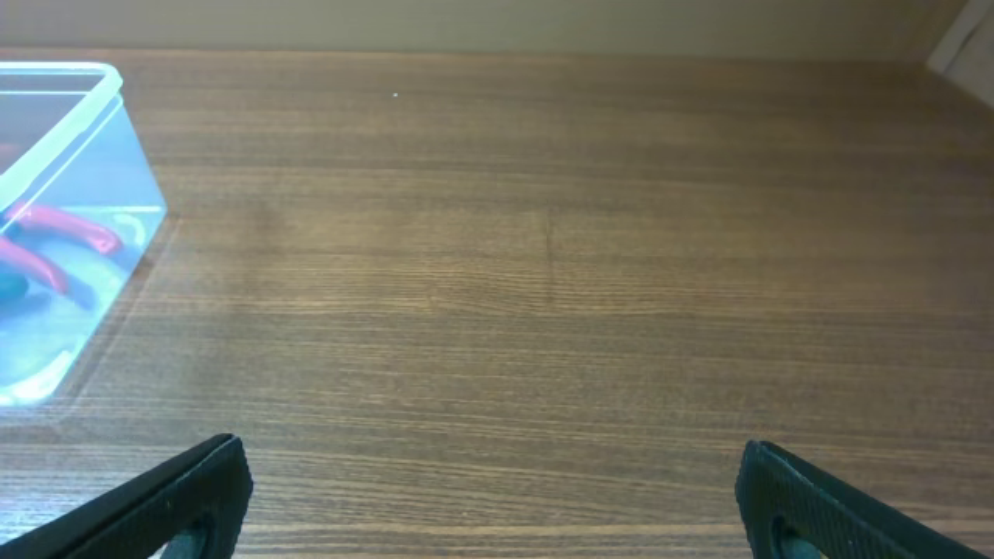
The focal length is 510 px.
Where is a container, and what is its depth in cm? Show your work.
Location: (81, 199)
Opposite edges: (83, 62), (83, 348)
Span in pixels = 348 - 62 = 286 px
Actual span ≈ 16.4 cm
Depth = focal length * actual span / span in pixels = 510 * 16.4 / 286 = 29.2 cm
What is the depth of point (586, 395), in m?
0.261
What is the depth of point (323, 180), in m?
0.386
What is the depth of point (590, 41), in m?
0.572
